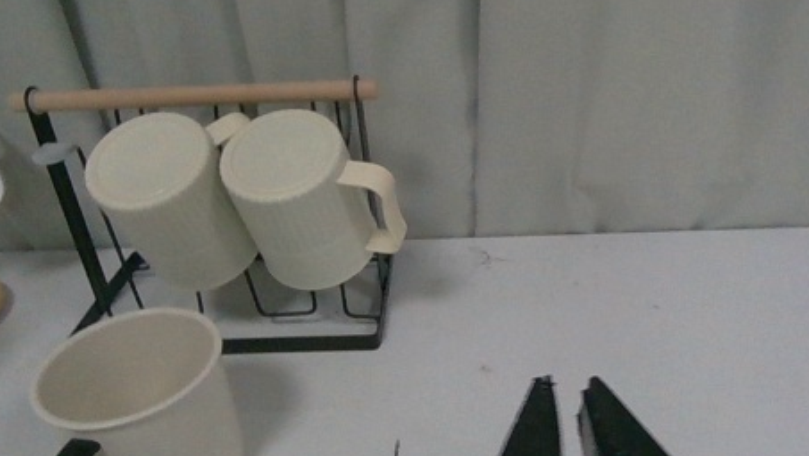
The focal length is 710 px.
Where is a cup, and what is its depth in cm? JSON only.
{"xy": [134, 394], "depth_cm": 42.1}
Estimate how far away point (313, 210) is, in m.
0.422
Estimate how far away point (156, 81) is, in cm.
51.9
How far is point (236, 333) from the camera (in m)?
0.527
